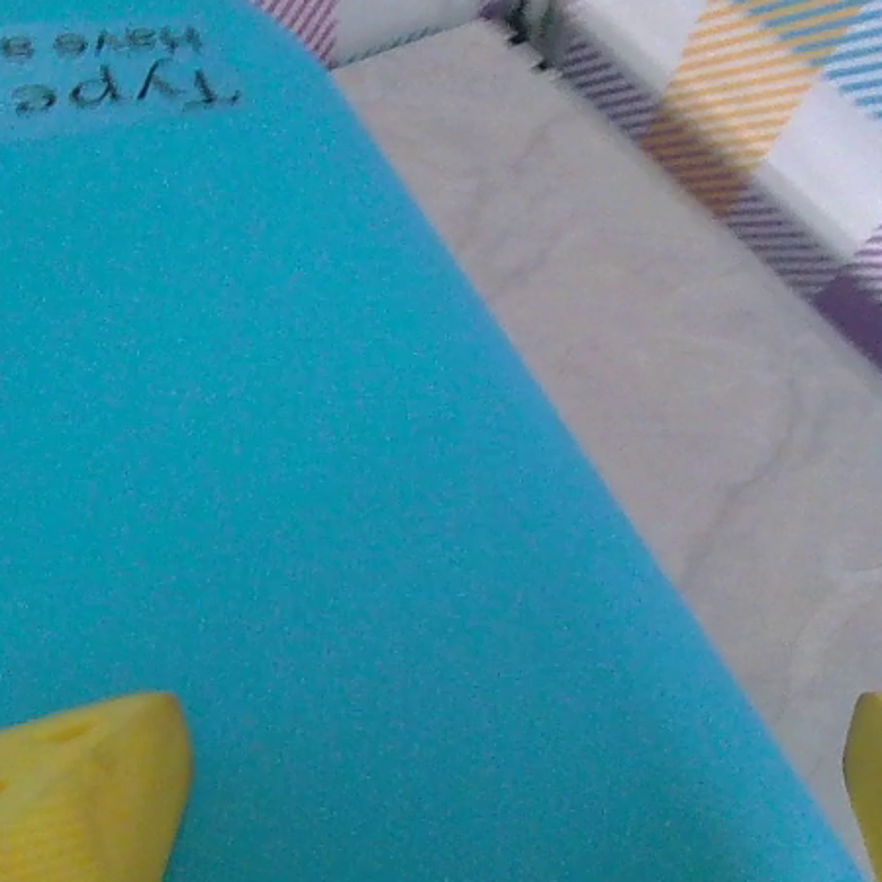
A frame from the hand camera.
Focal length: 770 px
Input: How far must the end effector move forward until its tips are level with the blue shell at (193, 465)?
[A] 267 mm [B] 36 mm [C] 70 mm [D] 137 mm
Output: [B]
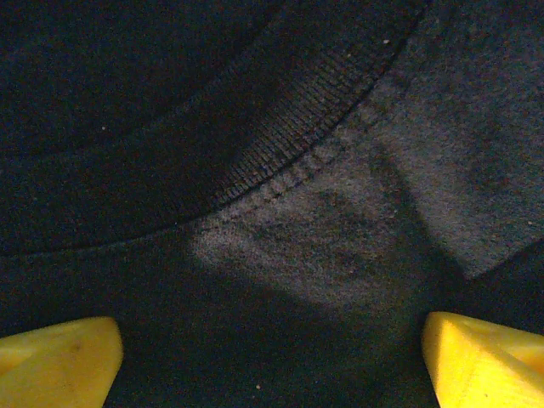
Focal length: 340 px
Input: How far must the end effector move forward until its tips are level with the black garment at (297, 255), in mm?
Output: 6 mm
